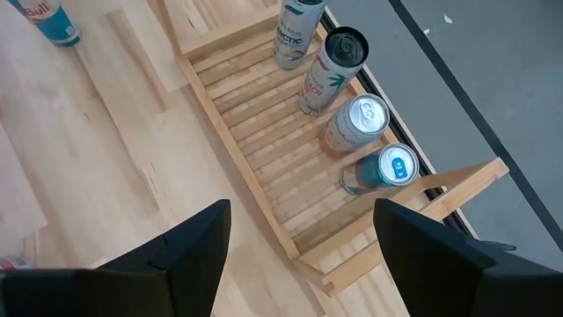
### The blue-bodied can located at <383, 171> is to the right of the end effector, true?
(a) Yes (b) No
a

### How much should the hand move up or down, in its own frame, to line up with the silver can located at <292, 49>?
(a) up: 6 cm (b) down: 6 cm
a

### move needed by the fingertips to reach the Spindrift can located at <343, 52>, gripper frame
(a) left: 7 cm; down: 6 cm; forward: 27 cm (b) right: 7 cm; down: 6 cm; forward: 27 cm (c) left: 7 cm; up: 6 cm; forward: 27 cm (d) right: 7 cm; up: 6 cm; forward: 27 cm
d

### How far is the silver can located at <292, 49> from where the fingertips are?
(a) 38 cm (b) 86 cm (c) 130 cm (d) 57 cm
a

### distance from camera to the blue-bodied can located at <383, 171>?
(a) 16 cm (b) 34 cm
b

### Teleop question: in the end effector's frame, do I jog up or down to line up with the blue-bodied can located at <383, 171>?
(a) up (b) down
b

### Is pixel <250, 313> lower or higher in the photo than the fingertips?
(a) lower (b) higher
a

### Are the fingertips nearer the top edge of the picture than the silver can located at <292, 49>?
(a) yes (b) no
b

